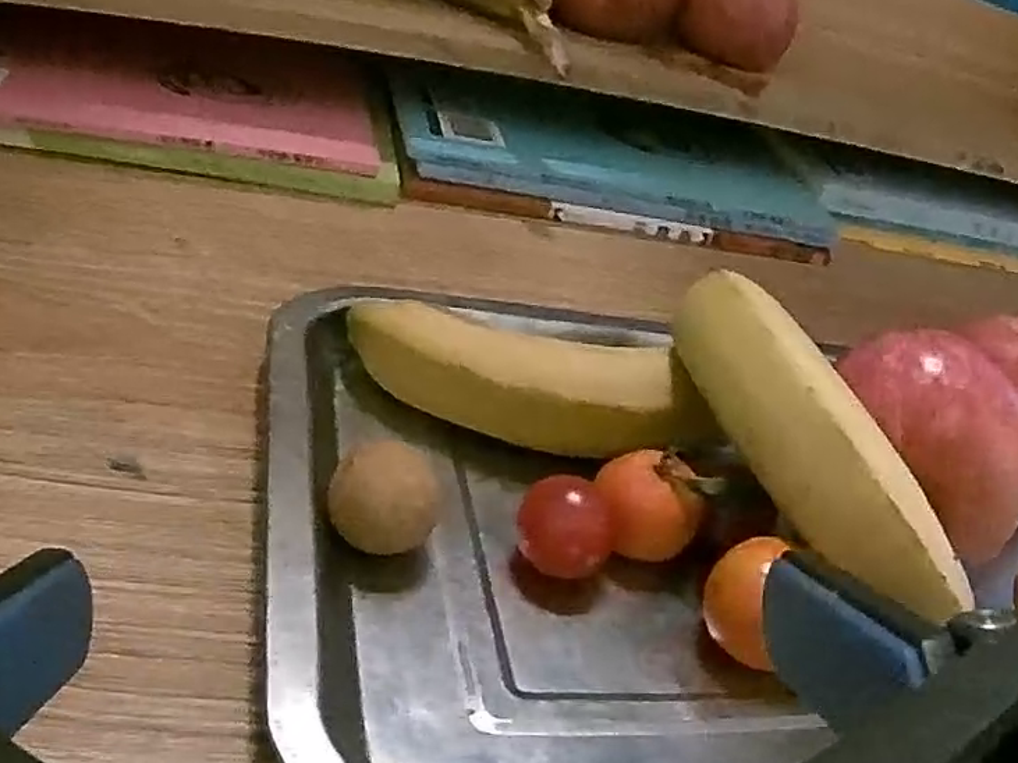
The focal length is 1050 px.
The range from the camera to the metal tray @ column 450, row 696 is 21cm.
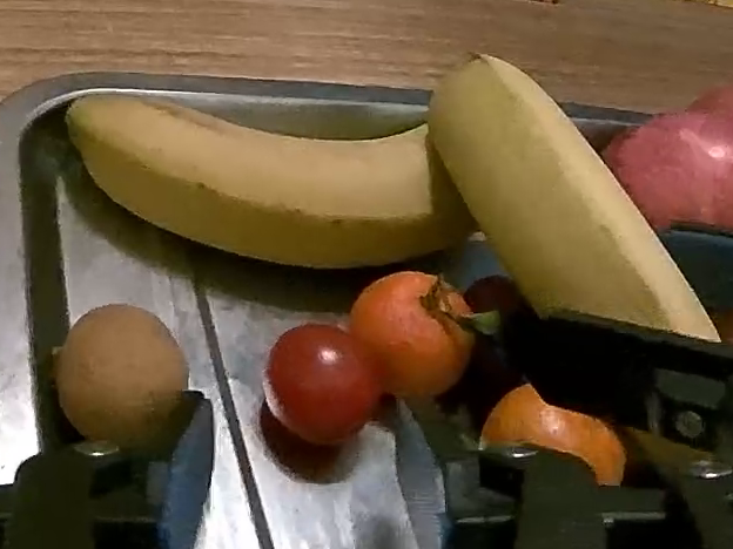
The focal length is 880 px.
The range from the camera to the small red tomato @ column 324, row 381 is 18cm.
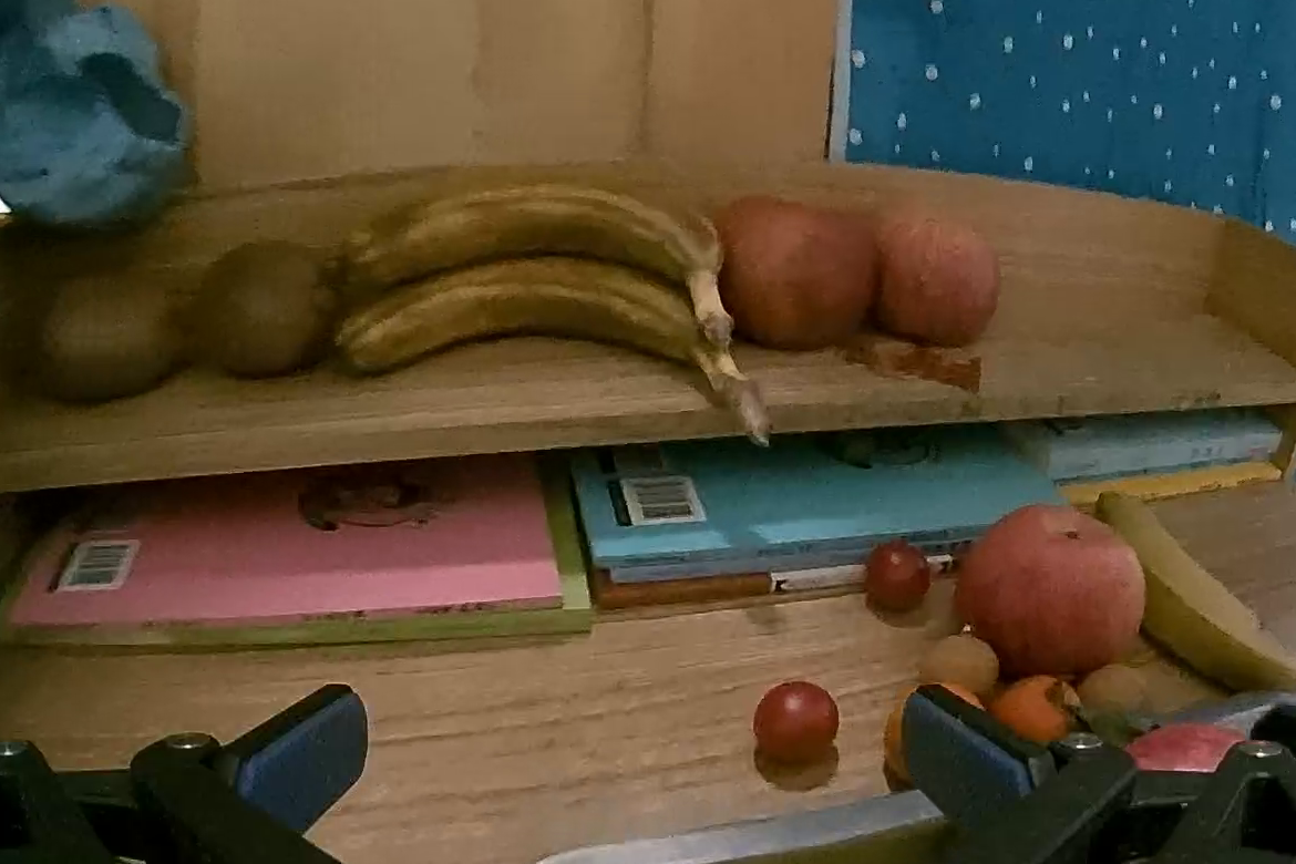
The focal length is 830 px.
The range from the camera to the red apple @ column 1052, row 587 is 24cm.
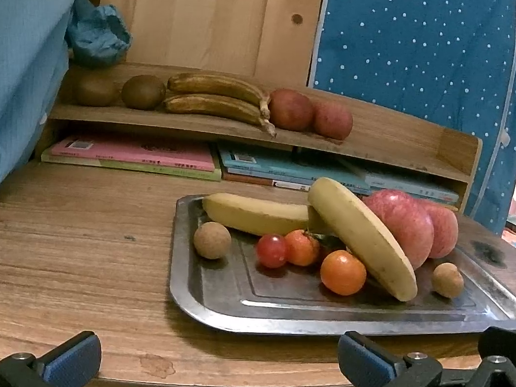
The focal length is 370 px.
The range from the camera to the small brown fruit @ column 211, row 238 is 25cm.
